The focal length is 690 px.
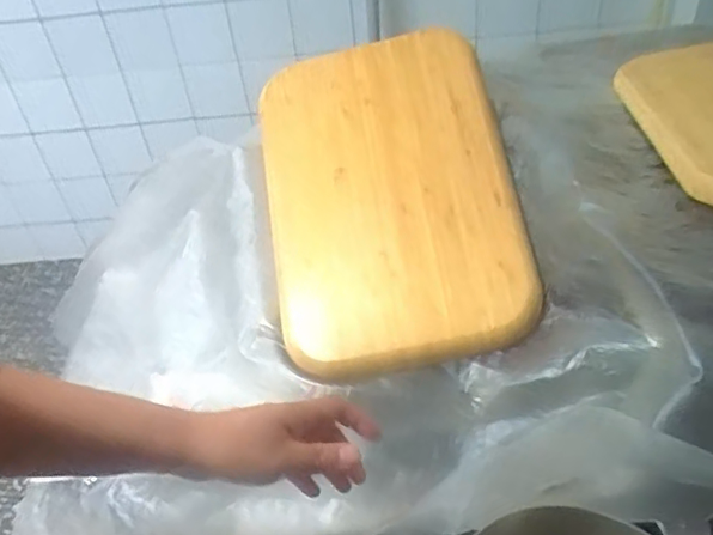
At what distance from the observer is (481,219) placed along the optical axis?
63.5 centimetres

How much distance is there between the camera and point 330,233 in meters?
0.653

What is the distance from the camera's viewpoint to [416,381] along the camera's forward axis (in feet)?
1.955

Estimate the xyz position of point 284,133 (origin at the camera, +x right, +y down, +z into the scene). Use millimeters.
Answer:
(-72, -134, 693)

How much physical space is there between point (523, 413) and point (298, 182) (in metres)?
0.304

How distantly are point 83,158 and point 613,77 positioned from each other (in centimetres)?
149.6

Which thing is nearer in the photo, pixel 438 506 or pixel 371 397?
pixel 438 506

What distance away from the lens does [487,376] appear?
23.49 inches

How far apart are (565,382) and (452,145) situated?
0.816 feet

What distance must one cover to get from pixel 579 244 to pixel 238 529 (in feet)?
1.247

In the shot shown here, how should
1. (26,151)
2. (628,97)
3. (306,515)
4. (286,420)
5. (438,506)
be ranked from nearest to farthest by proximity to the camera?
(286,420), (438,506), (306,515), (628,97), (26,151)

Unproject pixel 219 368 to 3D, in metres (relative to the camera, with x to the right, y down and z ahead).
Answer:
(-0.137, 0.101, 0.684)

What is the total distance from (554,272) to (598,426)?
15.4 centimetres

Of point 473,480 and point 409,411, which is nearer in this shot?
point 473,480

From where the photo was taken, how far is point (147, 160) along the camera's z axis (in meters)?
1.830

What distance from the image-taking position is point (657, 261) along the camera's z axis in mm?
548

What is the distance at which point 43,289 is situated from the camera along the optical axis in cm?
207.6

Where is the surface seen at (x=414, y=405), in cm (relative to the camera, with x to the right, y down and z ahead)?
(5.1, 12.1, 59.7)

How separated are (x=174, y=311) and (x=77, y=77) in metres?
1.247

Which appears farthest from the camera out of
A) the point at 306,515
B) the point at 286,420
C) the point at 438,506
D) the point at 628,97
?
the point at 628,97

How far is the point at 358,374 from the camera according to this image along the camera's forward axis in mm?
597

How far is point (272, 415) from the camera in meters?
0.475

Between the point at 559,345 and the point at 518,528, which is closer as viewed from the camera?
the point at 518,528
